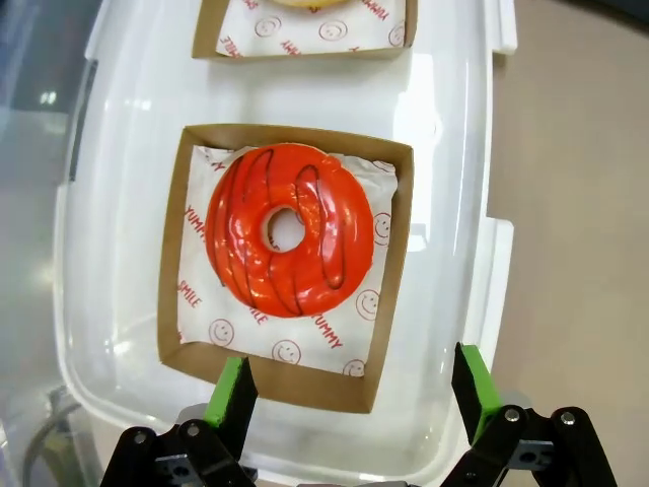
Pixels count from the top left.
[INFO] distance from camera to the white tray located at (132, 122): 23.7 centimetres
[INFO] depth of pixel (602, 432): 19.2 centimetres
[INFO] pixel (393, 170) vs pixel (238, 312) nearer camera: pixel (393, 170)
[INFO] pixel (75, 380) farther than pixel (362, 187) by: 5.3 centimetres
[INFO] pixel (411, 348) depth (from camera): 20.8 centimetres
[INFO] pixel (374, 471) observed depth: 20.5 centimetres
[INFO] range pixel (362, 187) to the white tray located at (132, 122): 18.2 centimetres
